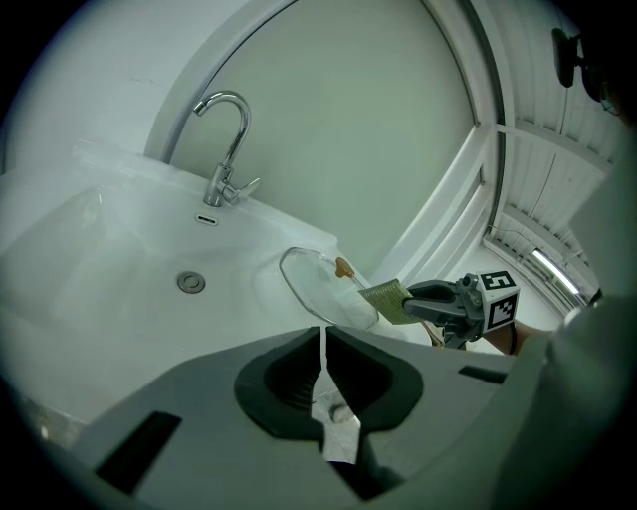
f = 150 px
- Does the camera see the surface at x=401, y=316 from a shorter distance than the surface at x=230, y=256? Reply YES or NO.
- YES.
- Depth of the surface at x=290, y=135 from the viewer?
- Depth: 49.5cm.
- Which is farther out, the surface at x=228, y=320 or the surface at x=376, y=123?
- The surface at x=376, y=123 sits farther back.
- Where along the depth axis is the surface at x=206, y=154, counting from the camera?
- Around 40.3cm.
- What distance is the surface at x=365, y=133 from the camera at?
- 60.5cm or so.
